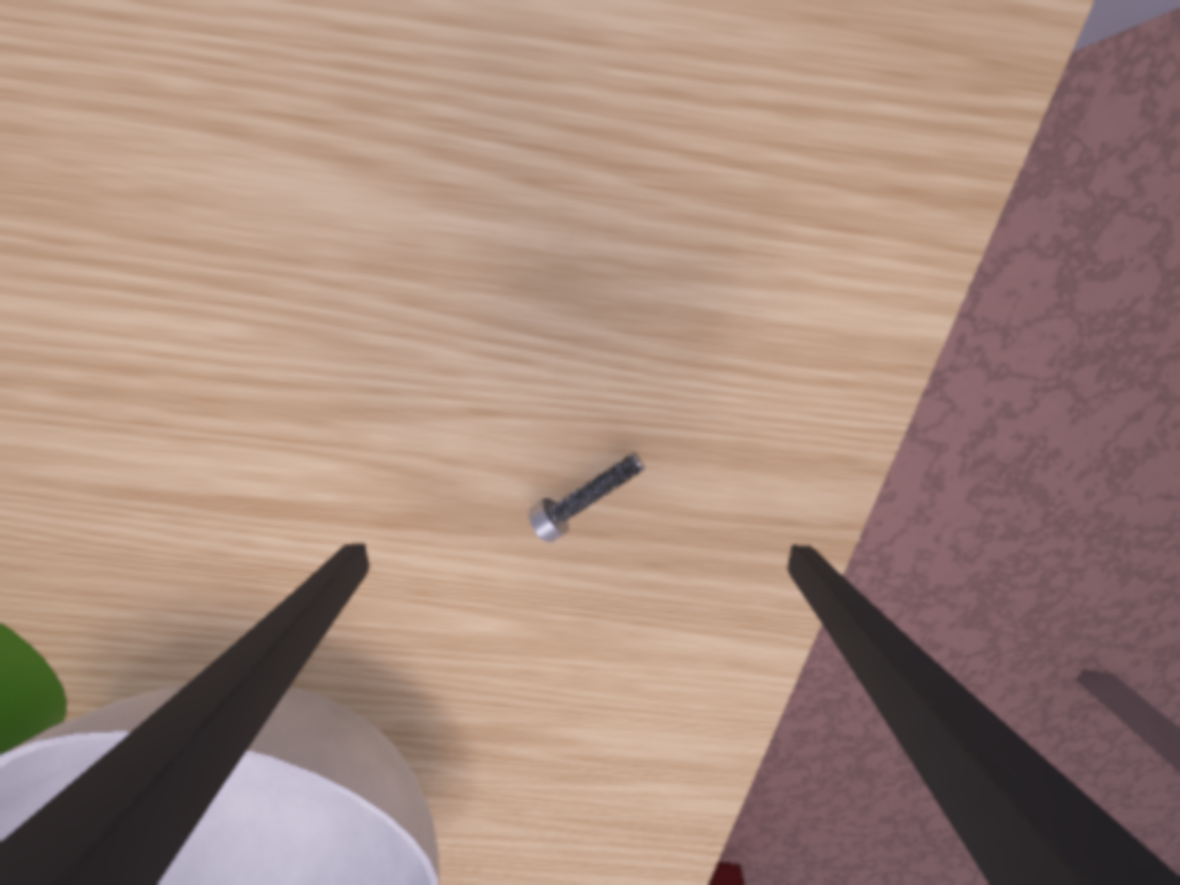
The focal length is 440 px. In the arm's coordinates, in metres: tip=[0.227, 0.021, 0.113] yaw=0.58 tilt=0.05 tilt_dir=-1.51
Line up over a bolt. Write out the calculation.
Bolt: pixel (556, 517)
Going straight down, the gripper lands at: (585, 458)
Gap right in the image ≈ -0.011 m
Gap up in the image ≈ -0.018 m
Image right, in the arm's axes = (cos(yaw), sin(yaw)) = (cos(0.58), sin(0.58)) = (0.836, 0.548)
Image up, in the arm's axes = (-sin(yaw), cos(yaw)) = (-0.548, 0.836)
Move = gap right * image right + gap up * image up = -0.011 * (0.836, 0.548) + (-0.018) * (-0.548, 0.836) = (0.001, -0.021) m
New position = tip + move = (0.227, 0.021) + (0.001, -0.021) = (0.228, 0.000) m
Distance to move = sqrt(0.001^2 + (-0.021)^2) = 0.021 m
Lined up before moving (within 0.02 m)? 0.021 >= 0.02, so no
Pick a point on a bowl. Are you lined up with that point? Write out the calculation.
Bowl: pixel (261, 798)
Going straight down, the gripper lands at: (585, 458)
Gap right in the image ≈ -0.173 m
Gap up in the image ≈ -0.202 m
Image right, in the arm's axes = (cos(yaw), sin(yaw)) = (cos(0.58), sin(0.58)) = (0.836, 0.548)
Image up, in the arm's axes = (-sin(yaw), cos(yaw)) = (-0.548, 0.836)
Move = gap right * image right + gap up * image up = -0.173 * (0.836, 0.548) + (-0.202) * (-0.548, 0.836) = (-0.034, -0.264) m
New position = tip + move = (0.227, 0.021) + (-0.034, -0.264) = (0.193, -0.243) m
Distance to move = sqrt((-0.034)^2 + (-0.264)^2) = 0.266 m
Lined up (within 0.02 m)? 0.266 >= 0.02, so no
